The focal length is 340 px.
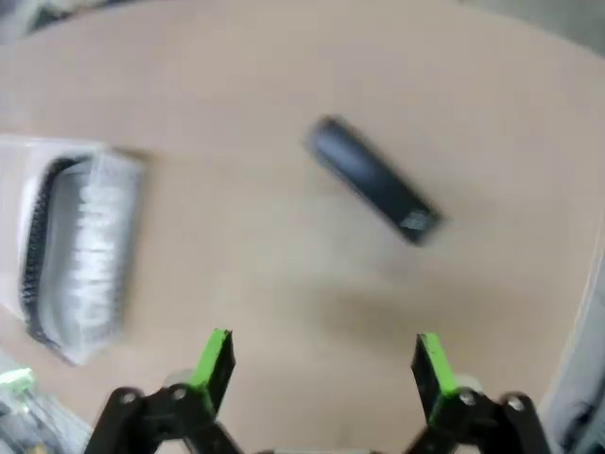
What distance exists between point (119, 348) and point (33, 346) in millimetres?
304

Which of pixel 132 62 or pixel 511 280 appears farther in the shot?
pixel 132 62

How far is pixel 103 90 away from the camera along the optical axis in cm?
38.8

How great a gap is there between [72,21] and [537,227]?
72.0cm

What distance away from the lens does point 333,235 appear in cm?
28.0

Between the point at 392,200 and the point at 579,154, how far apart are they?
16.4cm

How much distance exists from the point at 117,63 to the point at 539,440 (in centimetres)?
52.3

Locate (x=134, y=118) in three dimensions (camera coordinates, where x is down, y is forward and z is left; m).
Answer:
(-0.141, 0.363, 0.192)

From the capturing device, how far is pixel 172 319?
347mm

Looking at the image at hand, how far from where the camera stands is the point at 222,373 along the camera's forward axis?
0.122 metres

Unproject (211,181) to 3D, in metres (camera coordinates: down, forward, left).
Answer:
(-0.054, 0.321, 0.082)

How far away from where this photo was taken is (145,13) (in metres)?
0.358

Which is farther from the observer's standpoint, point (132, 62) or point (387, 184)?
point (132, 62)

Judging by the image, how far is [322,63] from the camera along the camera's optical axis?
10.83 inches

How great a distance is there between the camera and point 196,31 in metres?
0.326

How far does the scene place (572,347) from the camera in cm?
20.9

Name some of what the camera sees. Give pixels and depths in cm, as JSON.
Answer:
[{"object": "stapler", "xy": [374, 180], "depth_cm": 23.3}]

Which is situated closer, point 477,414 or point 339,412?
point 477,414
